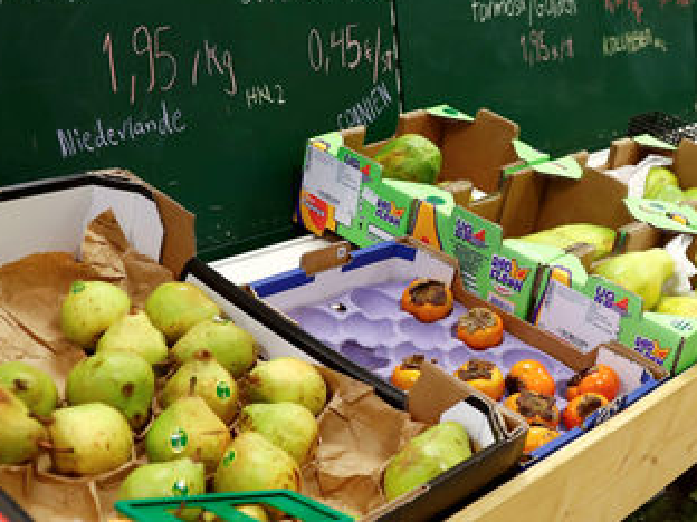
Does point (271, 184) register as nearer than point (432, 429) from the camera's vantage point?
No

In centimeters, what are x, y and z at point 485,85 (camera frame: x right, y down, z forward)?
(30, -38, 240)

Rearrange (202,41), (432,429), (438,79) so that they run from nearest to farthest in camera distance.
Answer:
(432,429) < (202,41) < (438,79)

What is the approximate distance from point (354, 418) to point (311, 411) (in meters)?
0.05

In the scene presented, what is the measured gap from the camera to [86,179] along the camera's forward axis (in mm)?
1595

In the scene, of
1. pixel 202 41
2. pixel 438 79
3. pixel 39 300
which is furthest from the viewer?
pixel 438 79

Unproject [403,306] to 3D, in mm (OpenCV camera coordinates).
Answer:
(83, 68, 1677)

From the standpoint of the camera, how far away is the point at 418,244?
172 cm

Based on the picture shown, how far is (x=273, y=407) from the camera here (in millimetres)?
1262

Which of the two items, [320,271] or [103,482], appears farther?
[320,271]

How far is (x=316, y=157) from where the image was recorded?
1.92 meters

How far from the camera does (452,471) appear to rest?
3.52 feet

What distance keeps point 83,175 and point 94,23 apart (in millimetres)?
273

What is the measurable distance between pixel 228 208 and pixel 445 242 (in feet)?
1.39

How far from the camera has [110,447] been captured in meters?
1.23

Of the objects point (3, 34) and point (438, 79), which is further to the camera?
point (438, 79)

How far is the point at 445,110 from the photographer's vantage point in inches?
83.3

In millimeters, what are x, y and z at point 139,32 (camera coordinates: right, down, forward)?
(-311, -351, 1789)

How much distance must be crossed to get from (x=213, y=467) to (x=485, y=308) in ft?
1.73

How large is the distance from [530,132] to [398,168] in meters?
0.71

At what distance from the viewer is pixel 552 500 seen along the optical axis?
4.01ft

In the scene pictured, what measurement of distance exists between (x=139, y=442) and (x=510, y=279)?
0.58 meters

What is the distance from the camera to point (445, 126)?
2.12 m
